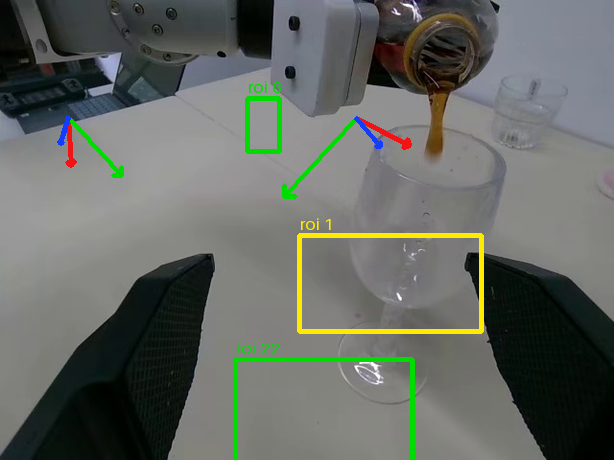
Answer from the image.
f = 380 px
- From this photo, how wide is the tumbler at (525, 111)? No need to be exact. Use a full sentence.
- For the tumbler at (525, 111), the width is 0.08 metres.
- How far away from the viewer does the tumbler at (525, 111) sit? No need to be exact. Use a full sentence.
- By my estimate, the tumbler at (525, 111) is 0.52 metres from the camera.
